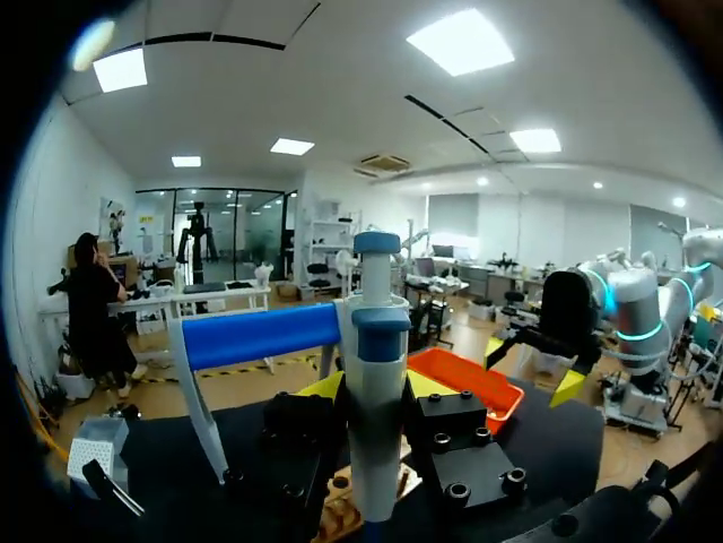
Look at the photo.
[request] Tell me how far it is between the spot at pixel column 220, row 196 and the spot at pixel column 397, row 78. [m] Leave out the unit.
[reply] 4.8
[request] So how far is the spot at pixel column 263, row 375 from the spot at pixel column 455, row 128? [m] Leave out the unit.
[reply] 3.4
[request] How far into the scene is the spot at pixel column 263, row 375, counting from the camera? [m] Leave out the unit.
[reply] 1.8
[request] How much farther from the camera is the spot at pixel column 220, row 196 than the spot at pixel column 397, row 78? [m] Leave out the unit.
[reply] 3.0
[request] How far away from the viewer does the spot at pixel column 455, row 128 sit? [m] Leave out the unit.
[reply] 2.4
